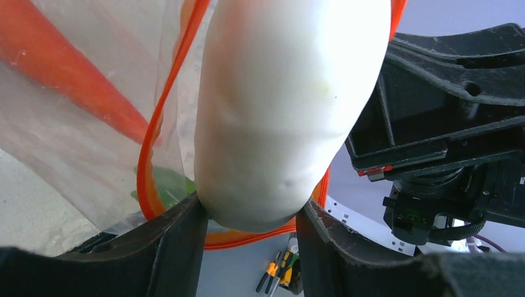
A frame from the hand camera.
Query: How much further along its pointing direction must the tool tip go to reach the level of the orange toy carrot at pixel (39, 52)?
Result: 4.9 inches or so.
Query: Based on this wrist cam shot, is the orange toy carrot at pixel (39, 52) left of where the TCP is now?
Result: yes
